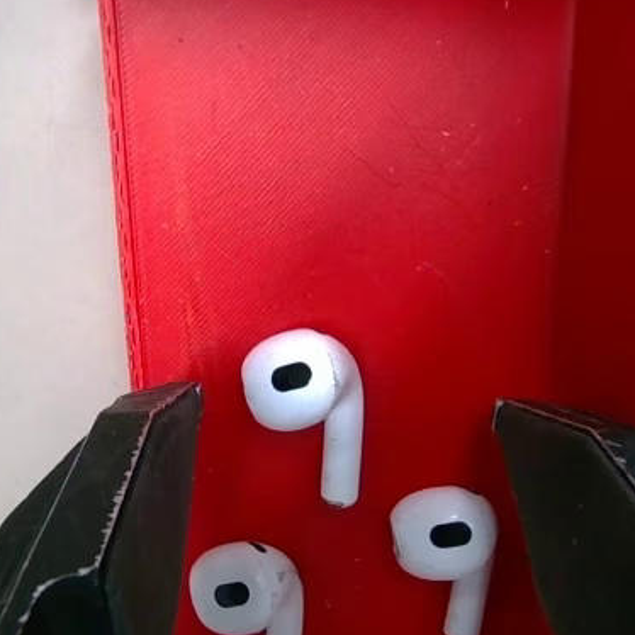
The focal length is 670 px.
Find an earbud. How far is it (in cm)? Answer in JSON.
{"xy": [301, 377], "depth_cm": 10.2}
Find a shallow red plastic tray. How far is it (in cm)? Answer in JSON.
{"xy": [418, 160], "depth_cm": 10.5}
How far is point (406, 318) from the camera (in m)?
0.108
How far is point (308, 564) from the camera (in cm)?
11.4
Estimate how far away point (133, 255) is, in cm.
10.5
